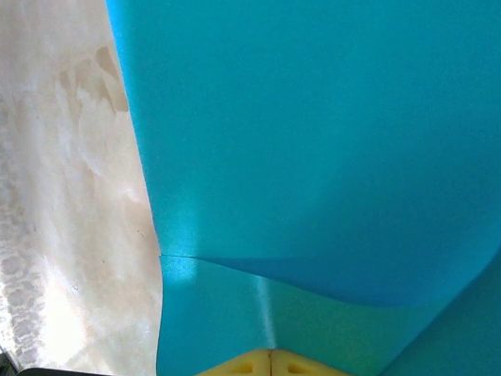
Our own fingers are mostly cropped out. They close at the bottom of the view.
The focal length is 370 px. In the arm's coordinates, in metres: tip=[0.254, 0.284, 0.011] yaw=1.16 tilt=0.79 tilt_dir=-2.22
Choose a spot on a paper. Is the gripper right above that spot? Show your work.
Paper: at (323, 141)
Going straight down, the gripper lands at: (274, 366)
Offset right in the picture ≈ 0.013 m
Offset up in the picture ≈ 0.057 m
Picture right, in the arm's axes = (cos(yaw), sin(yaw)) = (cos(1.16), sin(1.16)) = (0.399, 0.917)
Picture up, in the arm's axes = (-sin(yaw), cos(yaw)) = (-0.917, 0.399)
Move = offset right × picture right + offset up × picture up = 0.013 × (0.399, 0.917) + 0.057 × (-0.917, 0.399) = (-0.047, 0.035) m
New position = tip + move = (0.254, 0.284) + (-0.047, 0.035) = (0.207, 0.319) m
Length of the move = √((-0.047)² + 0.035²) = 0.059 m
Lined up (within 0.02 m)? 0.059 ≥ 0.02, so no
